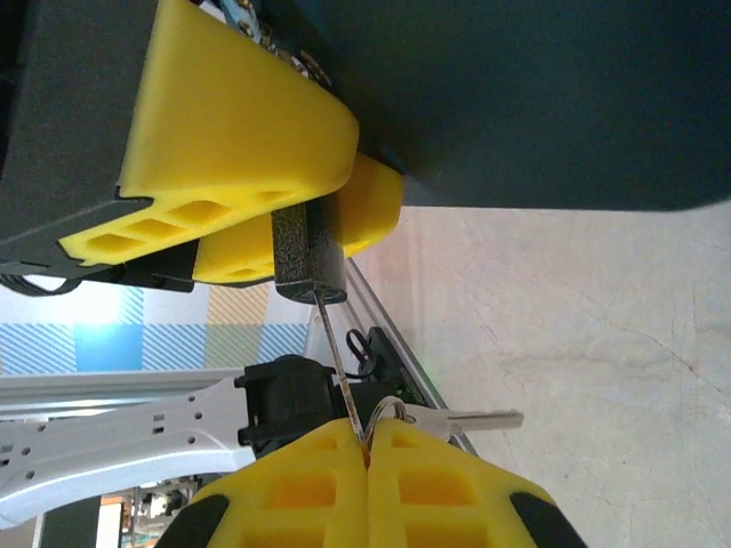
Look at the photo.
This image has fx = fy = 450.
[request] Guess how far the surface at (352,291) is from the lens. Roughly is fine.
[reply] approx. 57 centimeters
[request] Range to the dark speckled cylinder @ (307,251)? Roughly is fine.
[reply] approx. 9 centimeters
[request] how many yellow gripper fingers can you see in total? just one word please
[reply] four
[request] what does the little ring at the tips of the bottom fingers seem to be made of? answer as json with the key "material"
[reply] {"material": "metal"}
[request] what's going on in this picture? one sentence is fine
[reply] two robot grippers with yellow fingers are close together, one holding a dark speckled cylinder with a thin rod sticking out and the other pinching a small ring with what looks like a key on it, with a white arm-like part and a pale surface behind them.
